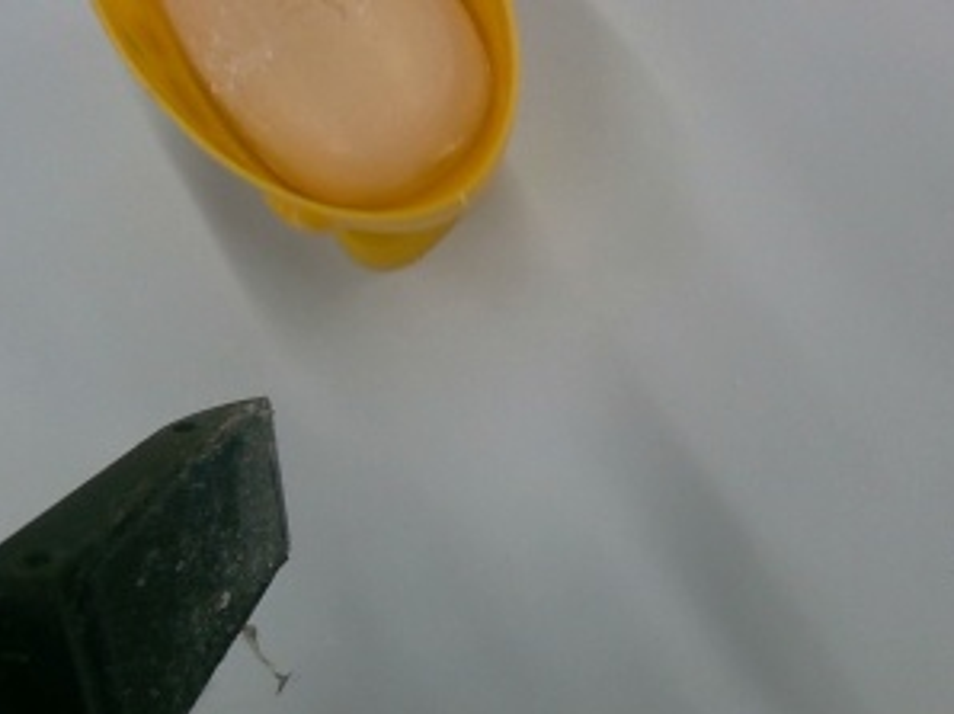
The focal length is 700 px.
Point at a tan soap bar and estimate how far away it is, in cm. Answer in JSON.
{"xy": [347, 81], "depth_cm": 14.7}
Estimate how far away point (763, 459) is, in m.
0.168
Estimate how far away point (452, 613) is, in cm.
16.5
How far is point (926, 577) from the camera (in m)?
0.160
